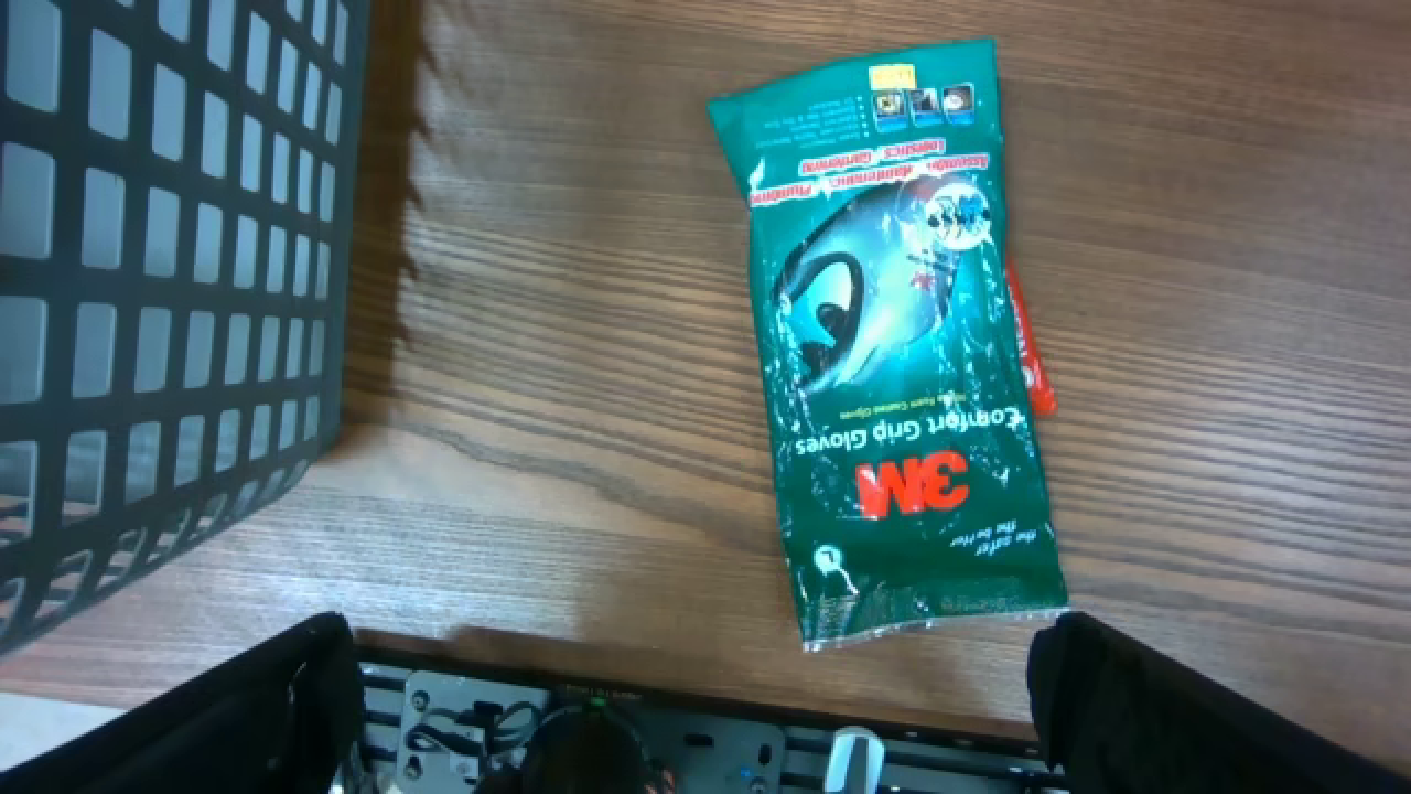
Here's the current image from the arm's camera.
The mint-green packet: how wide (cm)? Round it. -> 12
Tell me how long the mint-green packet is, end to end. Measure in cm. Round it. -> 28
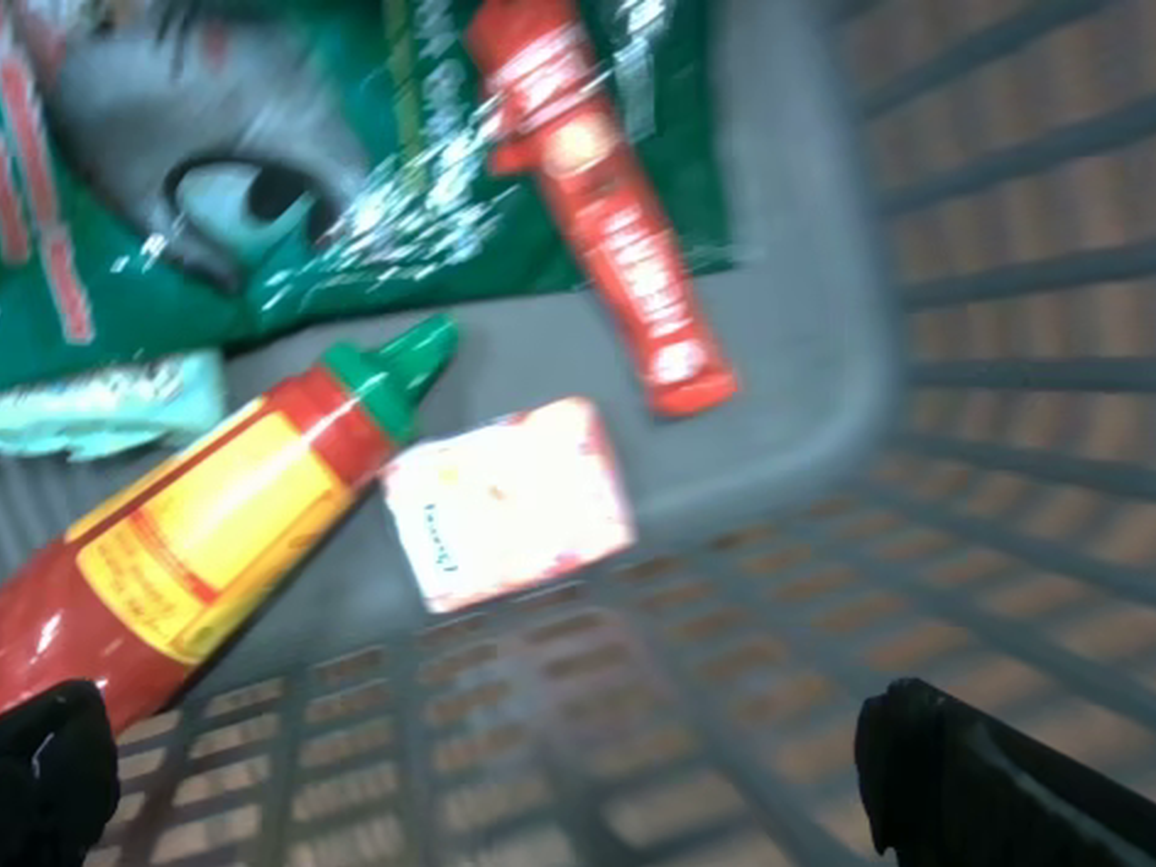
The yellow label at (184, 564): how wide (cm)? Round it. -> 4
